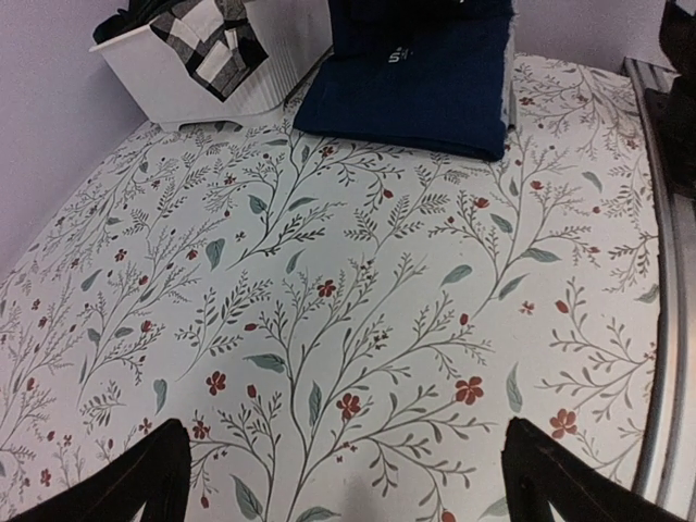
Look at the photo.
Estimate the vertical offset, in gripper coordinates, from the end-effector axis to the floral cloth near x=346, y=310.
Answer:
5.6 cm down
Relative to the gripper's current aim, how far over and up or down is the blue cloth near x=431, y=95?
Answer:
8.1 cm to the right, 8.6 cm up
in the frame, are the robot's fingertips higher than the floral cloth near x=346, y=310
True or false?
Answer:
false
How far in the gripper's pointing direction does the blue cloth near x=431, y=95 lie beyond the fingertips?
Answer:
30.0 cm
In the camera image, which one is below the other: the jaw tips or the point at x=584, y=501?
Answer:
the point at x=584, y=501
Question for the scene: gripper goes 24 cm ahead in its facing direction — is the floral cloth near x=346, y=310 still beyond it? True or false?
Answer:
false
